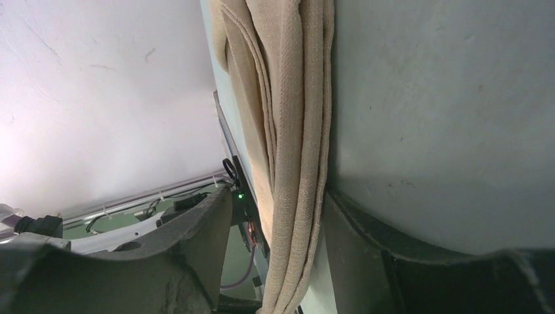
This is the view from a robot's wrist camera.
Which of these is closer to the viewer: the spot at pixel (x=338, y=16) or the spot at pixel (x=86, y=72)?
the spot at pixel (x=338, y=16)
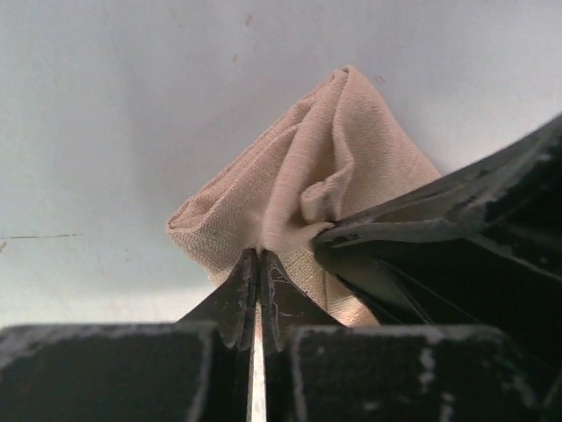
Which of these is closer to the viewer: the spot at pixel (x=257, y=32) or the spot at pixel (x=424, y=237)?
the spot at pixel (x=424, y=237)
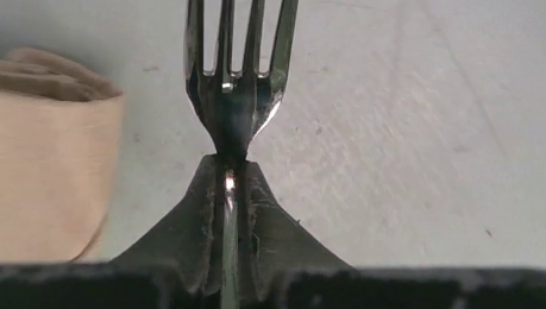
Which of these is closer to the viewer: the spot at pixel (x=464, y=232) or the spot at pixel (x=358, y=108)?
the spot at pixel (x=358, y=108)
